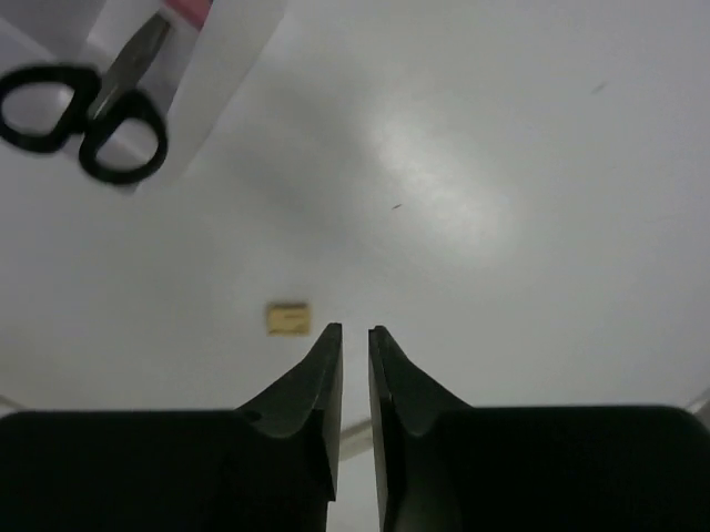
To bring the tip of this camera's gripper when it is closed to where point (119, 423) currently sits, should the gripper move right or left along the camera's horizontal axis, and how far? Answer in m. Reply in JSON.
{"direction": "left", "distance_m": 0.016}

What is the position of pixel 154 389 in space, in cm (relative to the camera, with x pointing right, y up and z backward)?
(-17.6, -10.0, -36.6)

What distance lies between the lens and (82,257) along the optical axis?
0.33 m

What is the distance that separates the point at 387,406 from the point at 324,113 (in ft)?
0.84

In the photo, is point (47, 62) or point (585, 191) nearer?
point (47, 62)

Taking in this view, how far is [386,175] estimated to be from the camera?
31.4cm

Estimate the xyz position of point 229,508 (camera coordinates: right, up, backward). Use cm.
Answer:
(-1.1, -1.9, -3.5)

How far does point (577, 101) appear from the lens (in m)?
0.30

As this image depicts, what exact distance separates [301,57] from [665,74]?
0.819 feet

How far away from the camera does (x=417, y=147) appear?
1.010 feet

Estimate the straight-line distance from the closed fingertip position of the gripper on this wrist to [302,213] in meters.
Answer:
0.19

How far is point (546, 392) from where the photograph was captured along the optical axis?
38.2 cm

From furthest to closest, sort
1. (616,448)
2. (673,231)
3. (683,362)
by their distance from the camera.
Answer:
(683,362) → (673,231) → (616,448)

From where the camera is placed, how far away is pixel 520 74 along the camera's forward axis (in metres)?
0.29

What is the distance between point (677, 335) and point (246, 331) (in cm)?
36.2

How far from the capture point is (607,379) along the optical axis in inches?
14.96

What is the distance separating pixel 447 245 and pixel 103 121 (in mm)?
234

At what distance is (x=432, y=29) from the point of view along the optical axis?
0.28 metres

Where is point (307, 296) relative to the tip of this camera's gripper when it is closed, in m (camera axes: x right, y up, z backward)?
(-0.040, 0.002, -0.194)

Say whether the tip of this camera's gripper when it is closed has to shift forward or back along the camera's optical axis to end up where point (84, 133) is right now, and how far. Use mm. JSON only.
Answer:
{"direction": "forward", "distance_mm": 33}

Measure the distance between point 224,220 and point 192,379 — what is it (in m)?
0.14

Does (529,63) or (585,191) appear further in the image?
(585,191)

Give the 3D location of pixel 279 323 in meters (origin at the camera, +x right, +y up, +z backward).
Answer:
(-0.065, -0.040, -0.336)

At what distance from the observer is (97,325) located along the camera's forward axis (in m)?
0.34

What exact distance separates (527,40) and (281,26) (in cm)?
16.2

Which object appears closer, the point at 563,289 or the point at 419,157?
the point at 419,157

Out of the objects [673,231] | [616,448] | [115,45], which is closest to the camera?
[616,448]
